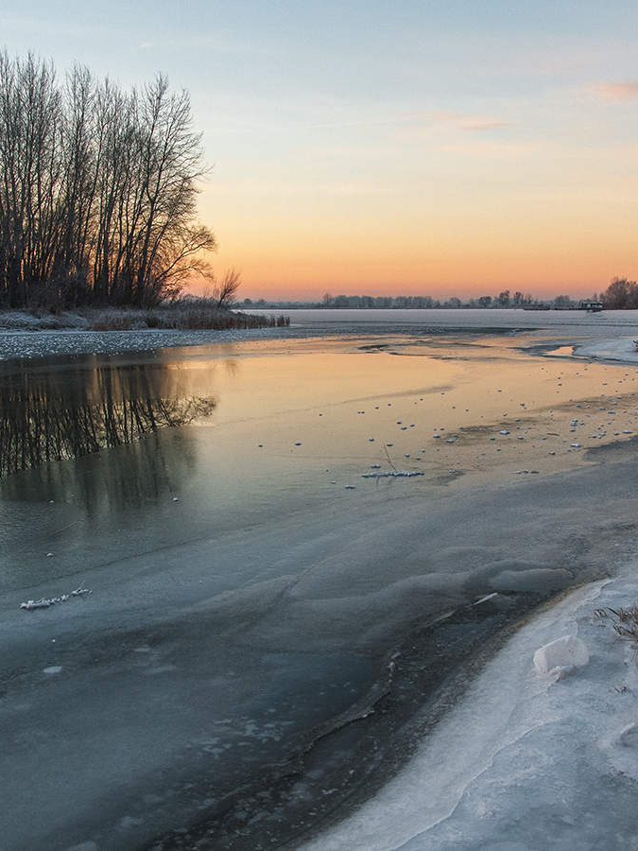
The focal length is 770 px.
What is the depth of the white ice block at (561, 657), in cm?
385.0
